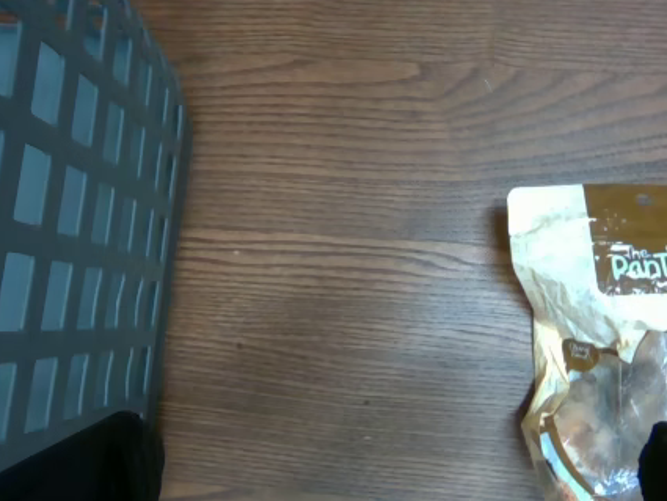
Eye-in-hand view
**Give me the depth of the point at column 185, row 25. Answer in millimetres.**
375 millimetres, roughly.

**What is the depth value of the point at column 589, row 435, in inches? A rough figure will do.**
Depth: 10 inches.

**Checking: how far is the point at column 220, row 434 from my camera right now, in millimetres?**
Somewhere near 329 millimetres.

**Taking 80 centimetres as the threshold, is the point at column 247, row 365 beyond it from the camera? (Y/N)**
N.

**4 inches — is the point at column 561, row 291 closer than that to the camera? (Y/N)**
N.

